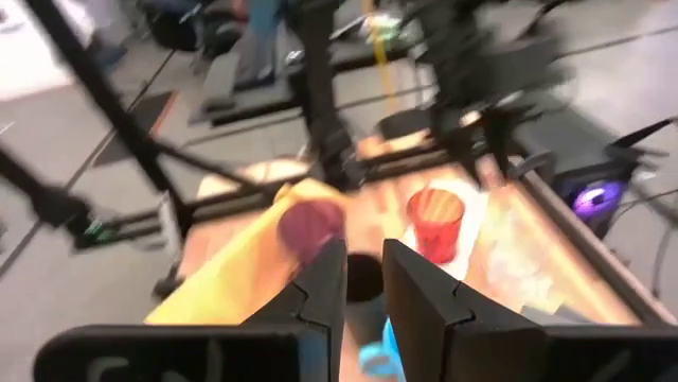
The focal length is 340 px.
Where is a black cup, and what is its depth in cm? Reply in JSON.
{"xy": [358, 264], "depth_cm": 43.6}
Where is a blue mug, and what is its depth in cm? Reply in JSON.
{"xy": [379, 354], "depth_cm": 39.0}
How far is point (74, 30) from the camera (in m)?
0.535
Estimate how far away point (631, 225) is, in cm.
149.8
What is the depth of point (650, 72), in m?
2.520
